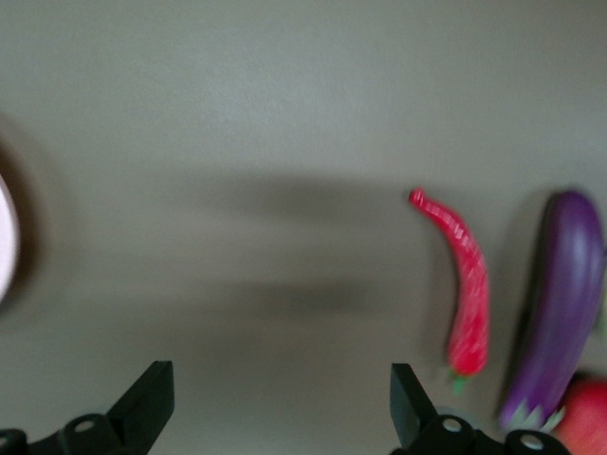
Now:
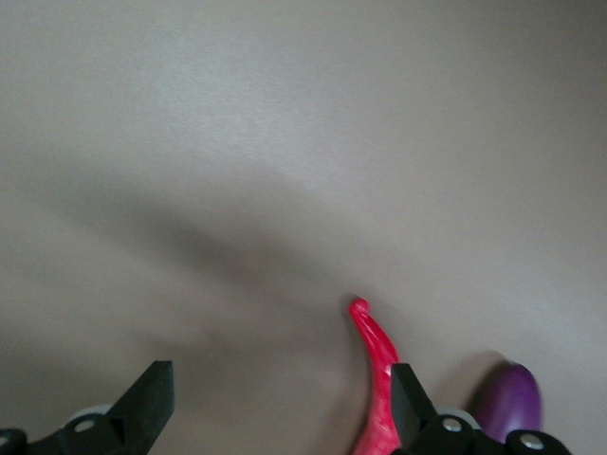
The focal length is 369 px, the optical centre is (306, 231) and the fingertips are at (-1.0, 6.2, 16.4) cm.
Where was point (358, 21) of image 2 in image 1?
out of view
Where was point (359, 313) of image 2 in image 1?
[418, 199]
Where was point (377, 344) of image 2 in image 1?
[440, 218]
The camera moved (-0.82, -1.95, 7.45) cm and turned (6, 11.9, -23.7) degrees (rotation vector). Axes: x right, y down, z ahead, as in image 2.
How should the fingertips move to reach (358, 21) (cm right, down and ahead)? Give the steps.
In image 1: out of view, so can't triangulate
Depth by eye ≈ 19.8 cm
Right of the camera = (x − centre x) × depth ÷ focal length = (358 − 306) × 19.8 ÷ 369 = 2.8 cm
Down from the camera = (y − centre y) × depth ÷ focal length = (21 − 231) × 19.8 ÷ 369 = -11.3 cm
Offset = (right, down, depth) − fingertips = (2.8, -11.3, 19.8) − (-1.0, 6.2, 16.4) = (3.8, -17.5, 3.4) cm
Between the fingers? no
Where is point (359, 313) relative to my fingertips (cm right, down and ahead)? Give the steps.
In image 1: (418, 199)
Lens distortion: small
Without the rotation = (418, 199) rotated by (-6, -11.9, 23.7) degrees = (336, 268)
Shift in y = 268 − 313 = -45 px
Pixels from centre = 268 − 231 = 37 px
Depth = (focal length × move down − pixels from centre × move ahead) ÷ shift = (369 × (-1.95) − 37 × 7.45) ÷ (-45) = (-719.55 − 275.65) ÷ (-45) = -995.2 ÷ (-45) = 22.1 cm
Right of the camera = (x − centre x) × depth ÷ focal length = (359 − 306) × 22.1 ÷ 369 = 3.2 cm
Down from the camera = (y − centre y) × depth ÷ focal length = (313 − 231) × 22.1 ÷ 369 = 4.9 cm
Offset = (right, down, depth) − fingertips = (3.2, 4.9, 22.1) − (-1.0, 6.2, 16.4) = (4.2, -1.3, 5.7) cm
Between the fingers? no
